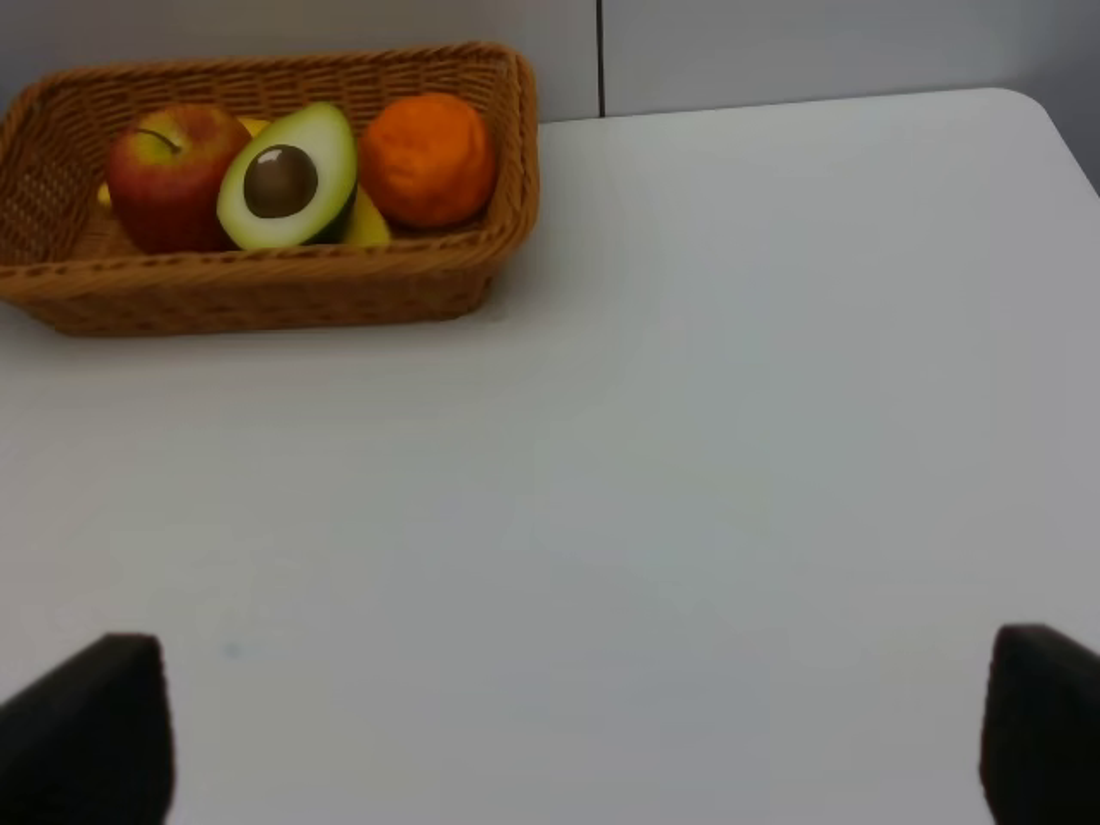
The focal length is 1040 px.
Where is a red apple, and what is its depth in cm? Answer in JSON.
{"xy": [169, 162], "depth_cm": 53.0}
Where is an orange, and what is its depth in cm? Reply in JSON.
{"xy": [425, 150], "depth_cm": 55.4}
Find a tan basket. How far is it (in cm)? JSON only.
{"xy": [71, 267], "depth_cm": 49.8}
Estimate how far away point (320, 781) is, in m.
0.393
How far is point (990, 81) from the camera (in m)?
0.687
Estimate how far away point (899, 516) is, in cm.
46.4
